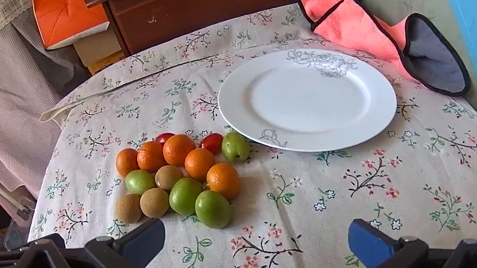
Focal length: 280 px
[request] hey, quick one: if someone slid the white plate at (301, 98) over to the green fruit at (212, 208), would it be getting closer to the camera or farther from it?
[reply] Closer
[request] For a robot that picked up the brown fruit at (127, 212), which way would it carry it to reach the green fruit at (212, 208), left or right in the frame?
[reply] Right
[request] Which direction, right or left, would a robot push the green fruit at (212, 208) to get it to the white plate at (301, 98)?
[reply] Right
